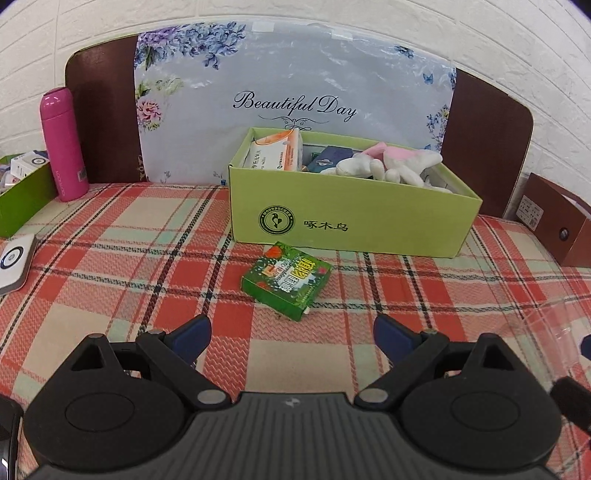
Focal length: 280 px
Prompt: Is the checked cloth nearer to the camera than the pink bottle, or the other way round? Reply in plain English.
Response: The checked cloth.

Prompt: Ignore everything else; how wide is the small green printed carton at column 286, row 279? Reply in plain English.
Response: I'd estimate 2.4 in.

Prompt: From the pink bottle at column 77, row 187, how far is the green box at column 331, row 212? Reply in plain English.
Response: It's about 16.5 in.

